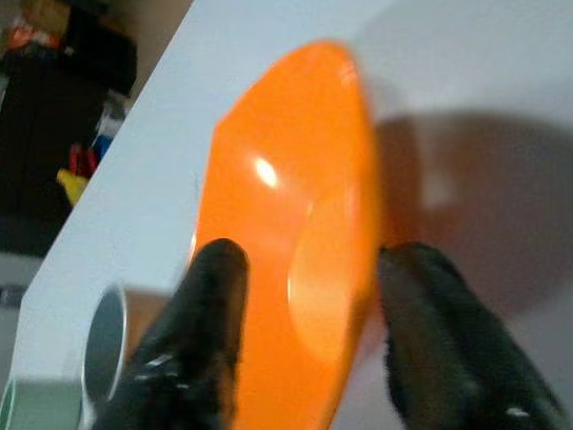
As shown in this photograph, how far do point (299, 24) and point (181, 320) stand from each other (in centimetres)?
29.0

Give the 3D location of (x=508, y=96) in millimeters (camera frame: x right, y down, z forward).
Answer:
(90, -48, 175)

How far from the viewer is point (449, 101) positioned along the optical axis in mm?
197

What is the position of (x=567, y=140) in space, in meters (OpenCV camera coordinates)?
(0.100, -0.027, 0.154)

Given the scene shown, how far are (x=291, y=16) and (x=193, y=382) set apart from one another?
0.32 metres

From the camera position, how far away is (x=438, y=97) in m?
0.20

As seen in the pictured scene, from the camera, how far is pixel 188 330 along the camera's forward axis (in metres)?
0.07

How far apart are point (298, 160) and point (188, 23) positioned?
0.35 m

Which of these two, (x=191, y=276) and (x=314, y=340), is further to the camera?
(x=314, y=340)

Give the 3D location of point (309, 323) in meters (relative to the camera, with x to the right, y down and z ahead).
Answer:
(0.011, 0.055, 0.221)

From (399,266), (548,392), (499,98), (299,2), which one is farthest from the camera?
(299,2)

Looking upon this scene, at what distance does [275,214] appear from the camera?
0.26 metres

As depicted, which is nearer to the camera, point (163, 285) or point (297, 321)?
point (297, 321)

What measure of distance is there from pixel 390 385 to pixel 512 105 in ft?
0.44

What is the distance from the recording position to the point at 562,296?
145 millimetres

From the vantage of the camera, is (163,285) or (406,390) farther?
(163,285)

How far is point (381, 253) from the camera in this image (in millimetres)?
98

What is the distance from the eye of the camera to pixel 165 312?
0.07m

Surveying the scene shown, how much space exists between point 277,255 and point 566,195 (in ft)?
0.50

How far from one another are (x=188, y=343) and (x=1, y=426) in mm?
570

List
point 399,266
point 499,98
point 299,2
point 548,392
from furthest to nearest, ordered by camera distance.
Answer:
point 299,2 > point 499,98 > point 399,266 > point 548,392

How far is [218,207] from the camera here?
277 millimetres

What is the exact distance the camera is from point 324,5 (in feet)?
0.96
